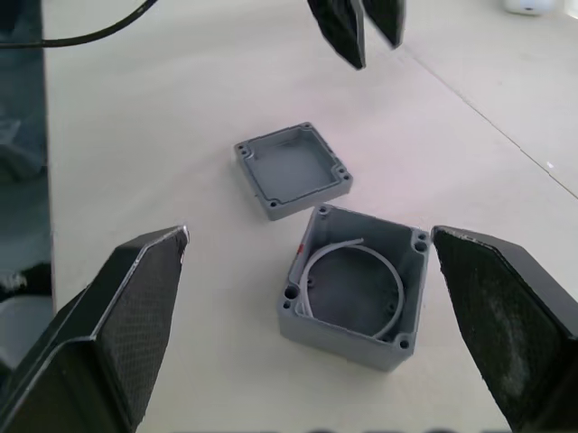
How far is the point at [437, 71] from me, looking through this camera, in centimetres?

Maybe 39 centimetres.

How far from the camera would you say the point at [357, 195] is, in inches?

It's 11 inches away.

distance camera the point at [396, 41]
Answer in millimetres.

About 223 millimetres from the camera.

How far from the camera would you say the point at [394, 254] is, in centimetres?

21 centimetres, roughly.

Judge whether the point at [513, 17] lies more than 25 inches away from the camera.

no

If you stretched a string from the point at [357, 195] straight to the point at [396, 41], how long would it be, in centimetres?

It's about 11 centimetres.

